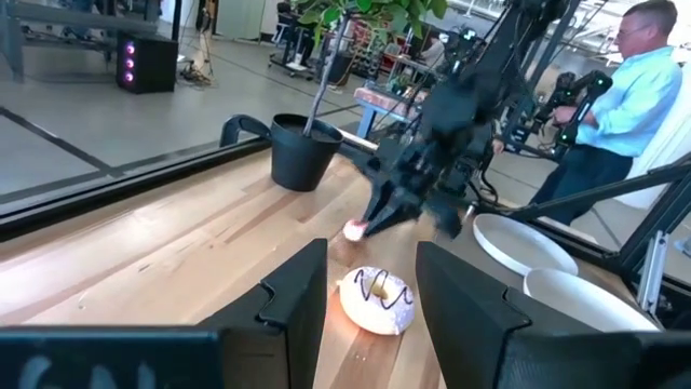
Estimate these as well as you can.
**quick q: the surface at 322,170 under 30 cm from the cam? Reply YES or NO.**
NO

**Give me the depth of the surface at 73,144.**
223.4 cm

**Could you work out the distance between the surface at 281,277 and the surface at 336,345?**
29.4 cm

